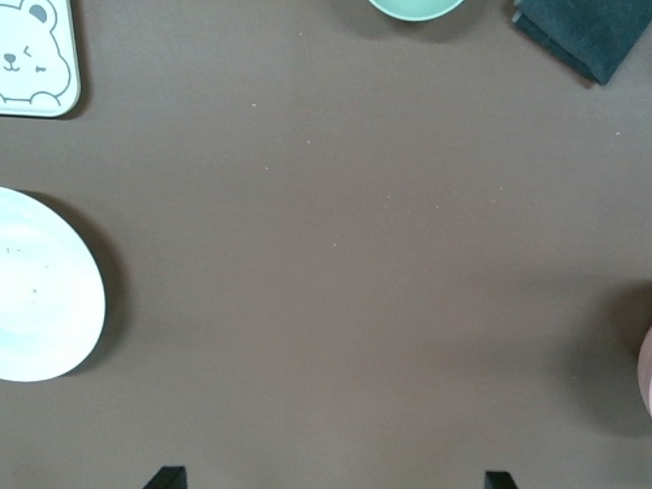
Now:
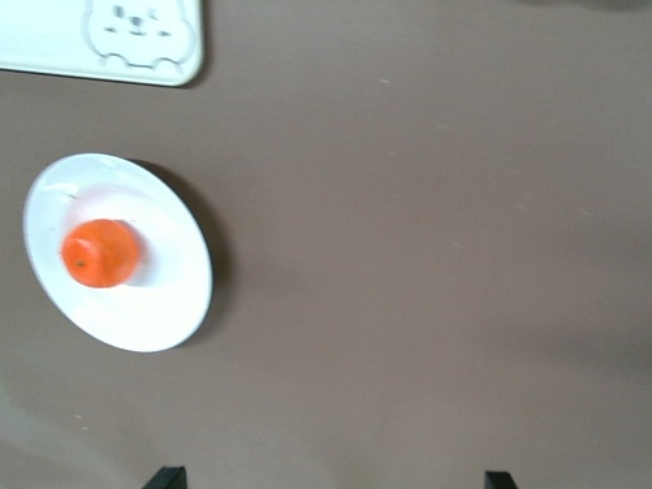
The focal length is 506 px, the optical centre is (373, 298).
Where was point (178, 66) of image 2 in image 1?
[56, 99]
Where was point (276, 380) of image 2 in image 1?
[179, 395]
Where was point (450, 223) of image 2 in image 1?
[326, 227]
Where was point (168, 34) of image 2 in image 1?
[43, 69]
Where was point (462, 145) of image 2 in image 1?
[328, 157]
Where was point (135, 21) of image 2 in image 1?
[8, 57]
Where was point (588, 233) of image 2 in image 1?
[443, 226]
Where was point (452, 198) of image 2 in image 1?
[325, 205]
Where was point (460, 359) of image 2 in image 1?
[350, 351]
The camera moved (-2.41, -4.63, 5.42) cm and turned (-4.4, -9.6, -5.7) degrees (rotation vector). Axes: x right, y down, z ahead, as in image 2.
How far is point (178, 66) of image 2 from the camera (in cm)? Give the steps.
Match in image 1: (56, 99)
Lens distortion: small
With the camera's turn undone = (56, 99) rotated by (4.4, 9.6, 5.7) degrees = (177, 46)
Parallax in y = 46 − 66 = -20 px
Pixels from centre = 46 − 298 = -252 px
Depth = (focal length × move down − pixels from centre × move ahead) / parallax = (506 × (-4.63) − (-252) × 5.42) / (-20) = (-2342.78 − (-1365.84)) / (-20) = -976.94 / (-20) = 48.8 cm
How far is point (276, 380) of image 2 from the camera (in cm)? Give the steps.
Match in image 1: (179, 395)
Lens distortion: small
With the camera's turn undone = (179, 395) rotated by (4.4, 9.6, 5.7) degrees = (266, 337)
Parallax in y = 337 − 380 = -43 px
Pixels from centre = 337 − 298 = 39 px
Depth = (focal length × move down − pixels from centre × move ahead) / parallax = (506 × (-4.63) − 39 × 5.42) / (-43) = (-2342.78 − 211.38) / (-43) = -2554.16 / (-43) = 59.4 cm
